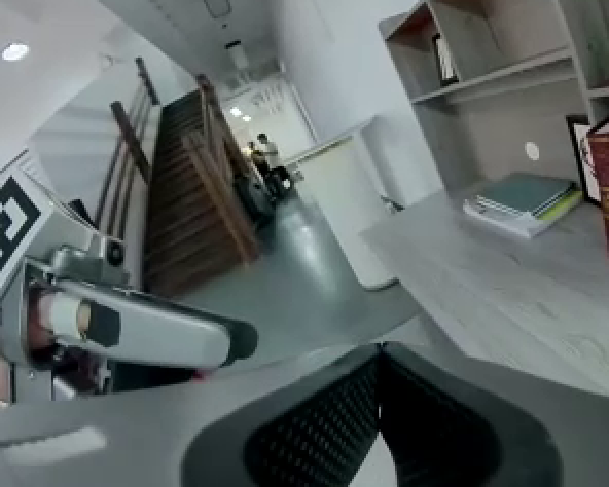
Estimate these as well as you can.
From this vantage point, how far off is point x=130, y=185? around 4477 mm
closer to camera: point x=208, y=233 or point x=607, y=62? point x=607, y=62
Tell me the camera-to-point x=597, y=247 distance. around 435 mm
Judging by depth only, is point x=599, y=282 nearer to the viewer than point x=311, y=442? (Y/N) N
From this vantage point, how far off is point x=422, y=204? around 1104 mm
